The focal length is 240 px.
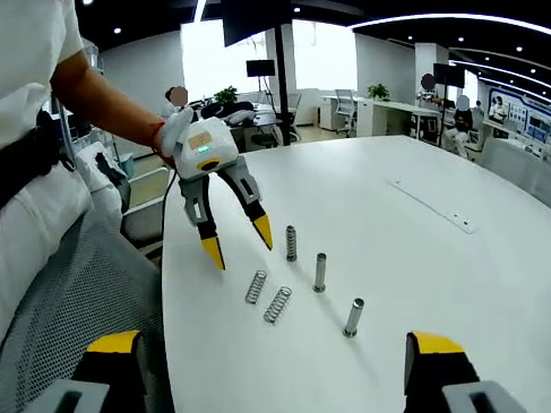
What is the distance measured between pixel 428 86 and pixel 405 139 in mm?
3578

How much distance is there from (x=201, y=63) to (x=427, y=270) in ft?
15.716

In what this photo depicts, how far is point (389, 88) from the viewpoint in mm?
5090

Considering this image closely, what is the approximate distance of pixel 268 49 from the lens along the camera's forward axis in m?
4.016

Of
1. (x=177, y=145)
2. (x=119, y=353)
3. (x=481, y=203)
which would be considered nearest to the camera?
(x=119, y=353)

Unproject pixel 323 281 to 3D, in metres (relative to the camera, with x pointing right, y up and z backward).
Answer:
(0.062, -0.097, -0.297)

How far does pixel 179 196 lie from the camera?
60.9cm

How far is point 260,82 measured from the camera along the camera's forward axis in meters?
4.228

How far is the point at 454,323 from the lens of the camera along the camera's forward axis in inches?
8.62

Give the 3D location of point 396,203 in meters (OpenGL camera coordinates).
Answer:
(0.279, 0.012, -0.503)

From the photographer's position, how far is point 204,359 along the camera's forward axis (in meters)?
0.220

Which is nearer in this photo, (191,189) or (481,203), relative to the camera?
(191,189)

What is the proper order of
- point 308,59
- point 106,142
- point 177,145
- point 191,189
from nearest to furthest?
1. point 177,145
2. point 191,189
3. point 106,142
4. point 308,59

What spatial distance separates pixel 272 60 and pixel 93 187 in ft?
13.602

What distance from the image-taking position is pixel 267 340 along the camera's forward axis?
0.243m

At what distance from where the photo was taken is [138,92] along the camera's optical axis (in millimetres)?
3610

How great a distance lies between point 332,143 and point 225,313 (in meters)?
0.878

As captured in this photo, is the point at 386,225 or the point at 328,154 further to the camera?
the point at 328,154

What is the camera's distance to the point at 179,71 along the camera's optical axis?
12.258ft

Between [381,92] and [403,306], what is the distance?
15.246ft

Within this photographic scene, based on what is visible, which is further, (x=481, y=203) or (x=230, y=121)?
(x=230, y=121)

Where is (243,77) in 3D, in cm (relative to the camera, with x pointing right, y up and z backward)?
(-61.8, 254.9, -418.7)

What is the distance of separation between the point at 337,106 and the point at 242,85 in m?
1.909
